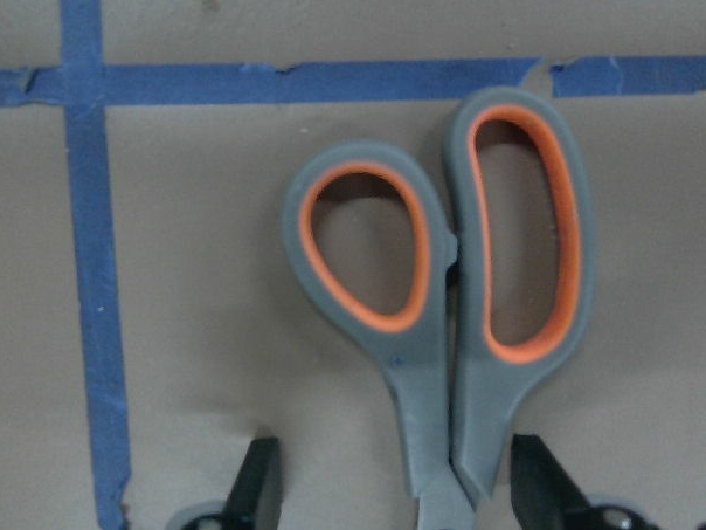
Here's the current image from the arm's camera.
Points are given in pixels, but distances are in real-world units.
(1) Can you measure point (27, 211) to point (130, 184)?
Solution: Around 1.1in
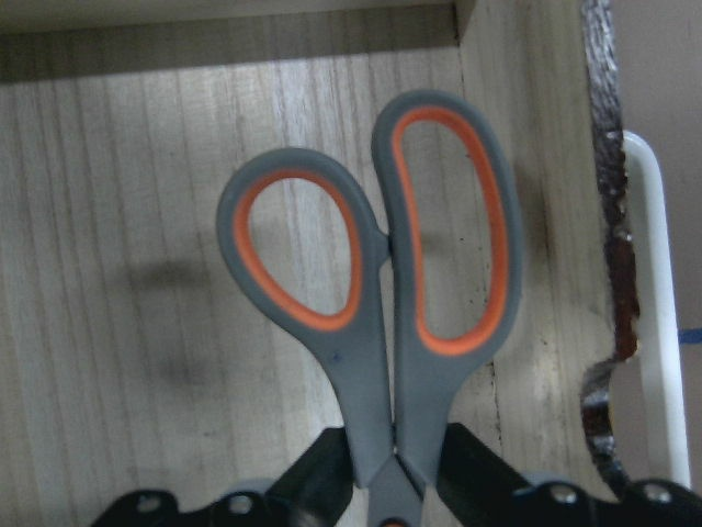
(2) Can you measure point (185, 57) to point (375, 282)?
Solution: Around 4.9in
